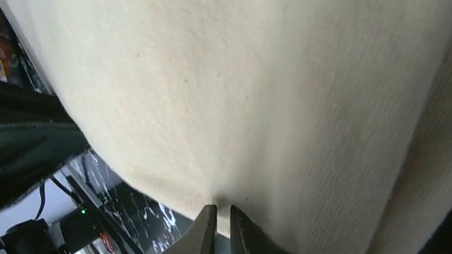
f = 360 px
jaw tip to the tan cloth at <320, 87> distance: 8 centimetres.
